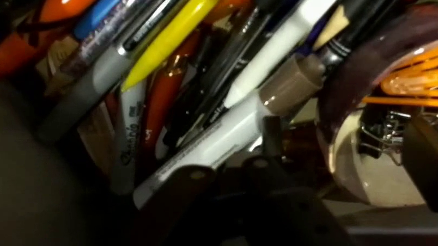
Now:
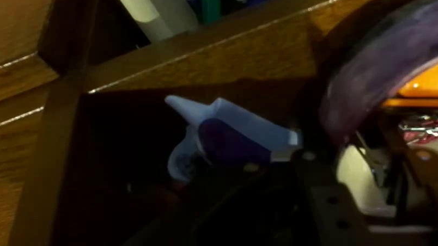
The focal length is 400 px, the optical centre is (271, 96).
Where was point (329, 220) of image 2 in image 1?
on the gripper
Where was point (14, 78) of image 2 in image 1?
out of view
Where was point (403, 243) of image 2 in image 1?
on the gripper
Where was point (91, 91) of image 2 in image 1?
out of view
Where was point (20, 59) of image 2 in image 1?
out of view
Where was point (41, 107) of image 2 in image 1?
out of view
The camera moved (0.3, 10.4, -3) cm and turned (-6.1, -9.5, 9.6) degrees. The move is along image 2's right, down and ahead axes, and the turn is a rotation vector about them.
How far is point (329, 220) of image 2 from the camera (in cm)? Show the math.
Match in image 1: it moves with the camera, so can't triangulate
Depth ≈ 9.1 cm
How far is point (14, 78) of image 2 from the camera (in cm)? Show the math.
Match in image 1: out of view, so can't triangulate
Depth ≈ 16.3 cm
